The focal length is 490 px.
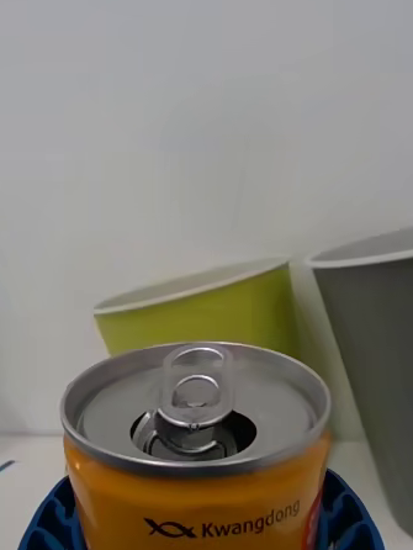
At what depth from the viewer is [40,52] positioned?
2.021 feet

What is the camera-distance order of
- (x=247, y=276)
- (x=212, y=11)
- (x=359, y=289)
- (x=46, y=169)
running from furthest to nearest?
(x=46, y=169) > (x=212, y=11) > (x=247, y=276) > (x=359, y=289)

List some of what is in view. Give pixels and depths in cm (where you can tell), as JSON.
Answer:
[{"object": "can", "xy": [199, 495]}, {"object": "light green bin", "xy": [208, 310], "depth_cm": 38.0}]

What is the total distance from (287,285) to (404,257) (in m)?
0.153

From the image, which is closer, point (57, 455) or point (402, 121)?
point (402, 121)

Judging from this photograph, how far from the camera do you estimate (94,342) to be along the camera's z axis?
27.76 inches

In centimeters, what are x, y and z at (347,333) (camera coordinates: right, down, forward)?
(10.2, 4.3, 35.0)

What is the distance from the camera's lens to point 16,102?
0.655 metres

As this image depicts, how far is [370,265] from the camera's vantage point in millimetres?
306

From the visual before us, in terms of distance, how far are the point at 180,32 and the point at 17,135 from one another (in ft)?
0.918

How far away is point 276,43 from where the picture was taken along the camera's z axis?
48.3 cm

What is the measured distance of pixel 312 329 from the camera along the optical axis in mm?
518

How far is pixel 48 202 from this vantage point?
67.7cm

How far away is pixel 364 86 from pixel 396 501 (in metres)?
0.362

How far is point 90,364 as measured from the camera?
0.718 meters

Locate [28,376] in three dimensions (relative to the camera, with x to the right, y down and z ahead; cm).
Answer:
(-29.6, 17.0, 79.2)

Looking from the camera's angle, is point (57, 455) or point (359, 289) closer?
point (359, 289)

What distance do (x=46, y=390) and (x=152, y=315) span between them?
0.485m
